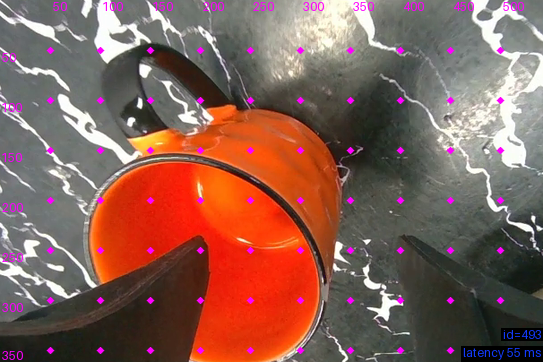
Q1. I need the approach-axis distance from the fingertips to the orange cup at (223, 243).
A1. 27 mm.

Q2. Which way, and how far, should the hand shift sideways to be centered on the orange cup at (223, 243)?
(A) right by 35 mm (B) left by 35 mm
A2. B

